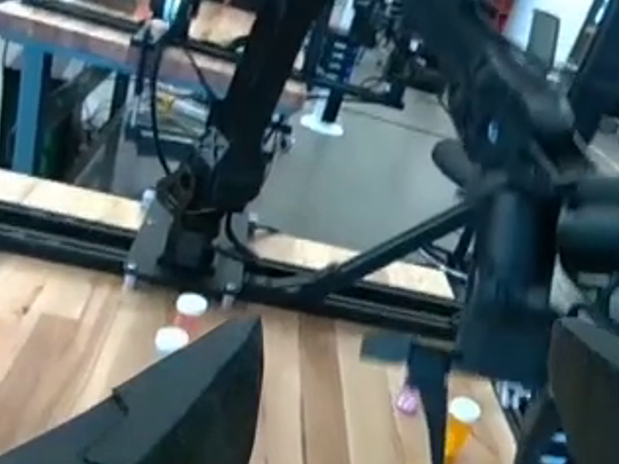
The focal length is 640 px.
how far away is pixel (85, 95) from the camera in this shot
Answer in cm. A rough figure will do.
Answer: 239
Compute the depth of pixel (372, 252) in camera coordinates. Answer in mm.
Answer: 731
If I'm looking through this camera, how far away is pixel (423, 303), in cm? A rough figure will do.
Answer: 80
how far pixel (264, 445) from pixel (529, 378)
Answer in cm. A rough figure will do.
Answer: 25
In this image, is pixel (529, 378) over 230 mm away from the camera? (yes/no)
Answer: Yes.
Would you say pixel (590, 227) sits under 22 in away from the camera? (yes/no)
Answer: Yes.
